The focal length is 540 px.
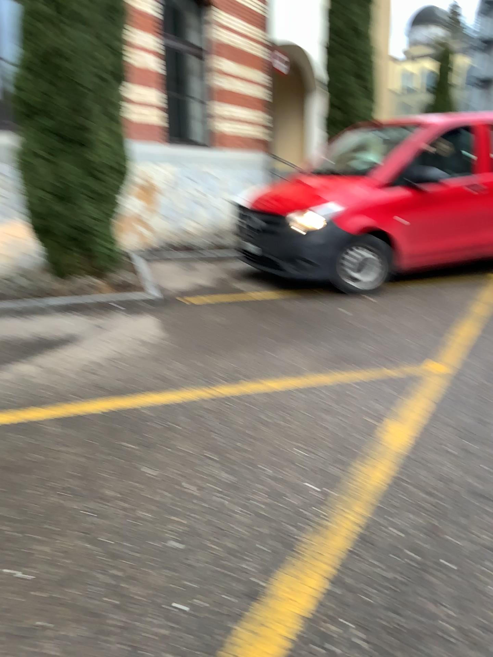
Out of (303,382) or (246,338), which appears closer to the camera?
(303,382)

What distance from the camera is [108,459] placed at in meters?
2.58

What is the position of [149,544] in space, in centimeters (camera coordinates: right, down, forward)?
(-36, 82, 201)

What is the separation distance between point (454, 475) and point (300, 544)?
98 centimetres

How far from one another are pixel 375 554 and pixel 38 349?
9.35 ft

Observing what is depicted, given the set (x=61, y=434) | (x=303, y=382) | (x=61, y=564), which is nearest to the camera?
(x=61, y=564)

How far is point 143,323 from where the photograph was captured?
473 cm

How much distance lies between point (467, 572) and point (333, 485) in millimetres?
637

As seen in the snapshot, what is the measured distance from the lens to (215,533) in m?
2.07

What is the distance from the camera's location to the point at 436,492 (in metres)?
2.36

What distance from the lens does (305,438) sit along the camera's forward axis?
9.04 feet

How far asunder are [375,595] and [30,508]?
1.40 meters

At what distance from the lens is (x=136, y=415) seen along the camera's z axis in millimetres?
2984

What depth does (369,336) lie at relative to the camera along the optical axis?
171 inches

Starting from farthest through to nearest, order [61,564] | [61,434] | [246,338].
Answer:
1. [246,338]
2. [61,434]
3. [61,564]

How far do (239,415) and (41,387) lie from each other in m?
1.41

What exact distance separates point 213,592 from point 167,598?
148 mm

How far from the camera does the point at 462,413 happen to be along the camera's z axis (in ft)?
10.6

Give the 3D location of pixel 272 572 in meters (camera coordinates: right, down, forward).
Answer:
(0.09, 0.86, 1.86)

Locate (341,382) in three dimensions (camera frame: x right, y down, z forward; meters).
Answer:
(0.59, 0.37, 3.31)

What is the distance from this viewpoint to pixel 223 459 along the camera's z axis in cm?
258

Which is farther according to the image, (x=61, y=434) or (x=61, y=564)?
(x=61, y=434)
